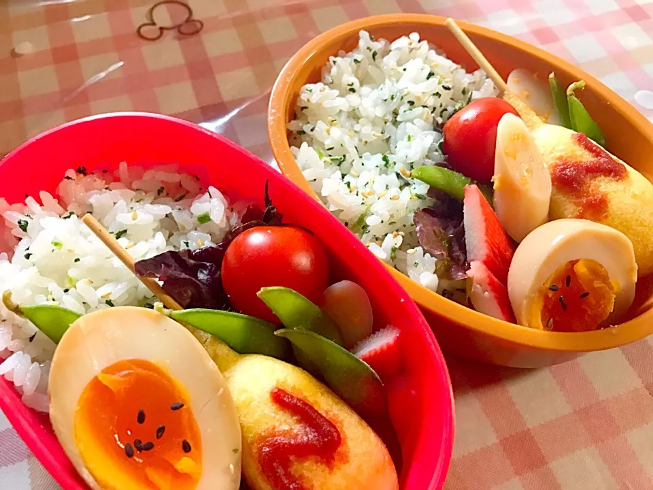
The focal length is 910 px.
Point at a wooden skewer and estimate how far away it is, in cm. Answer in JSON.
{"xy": [129, 261], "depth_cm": 25.0}
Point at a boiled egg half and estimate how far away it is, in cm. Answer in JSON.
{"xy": [572, 276], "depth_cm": 27.9}
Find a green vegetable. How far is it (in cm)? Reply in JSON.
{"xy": [235, 330], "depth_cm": 25.4}
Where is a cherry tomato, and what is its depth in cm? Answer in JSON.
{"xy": [273, 267], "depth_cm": 25.9}
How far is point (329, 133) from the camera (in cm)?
32.6
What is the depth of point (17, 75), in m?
0.37
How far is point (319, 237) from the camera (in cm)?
27.4
